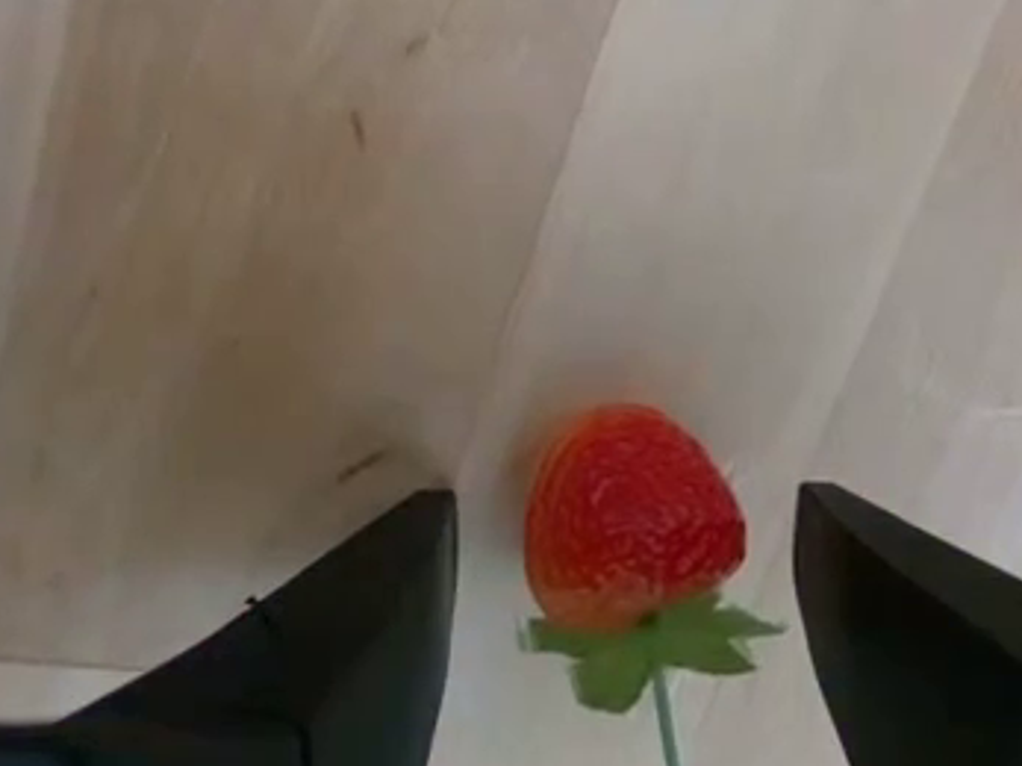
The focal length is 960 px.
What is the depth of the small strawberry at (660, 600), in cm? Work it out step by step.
True size ≈ 2.3 cm
Opposite edges: (572, 672), (743, 533)
Apparent size = √((743 − 572)² + (672 − 533)²) = 220 px
Depth = focal length × true size ÷ apparent size = 960 × 2.3 ÷ 220 = 10.0 cm
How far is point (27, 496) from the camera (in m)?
0.09
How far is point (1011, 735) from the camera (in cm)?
6.4
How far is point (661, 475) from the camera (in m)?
0.10
